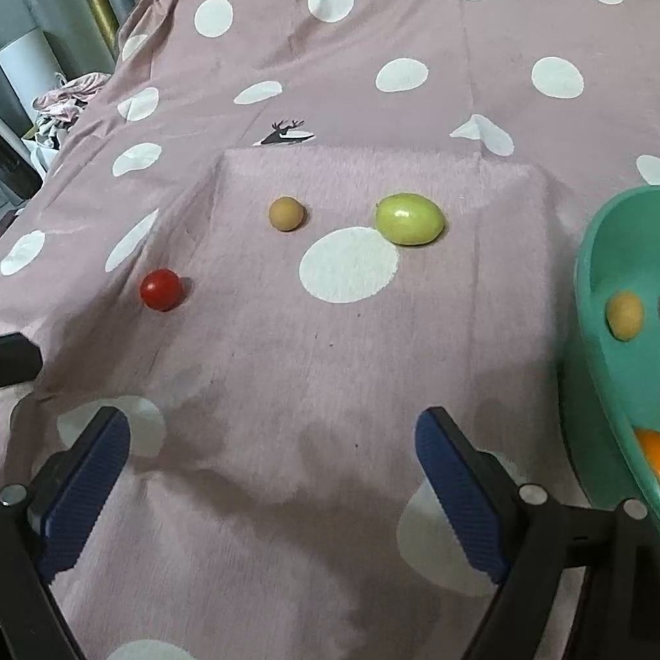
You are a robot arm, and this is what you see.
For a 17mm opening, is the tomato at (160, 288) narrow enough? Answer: No
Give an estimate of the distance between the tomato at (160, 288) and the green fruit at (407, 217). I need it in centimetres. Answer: 18cm
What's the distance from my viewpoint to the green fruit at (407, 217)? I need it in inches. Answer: 10in
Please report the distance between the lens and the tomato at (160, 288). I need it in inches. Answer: 11in
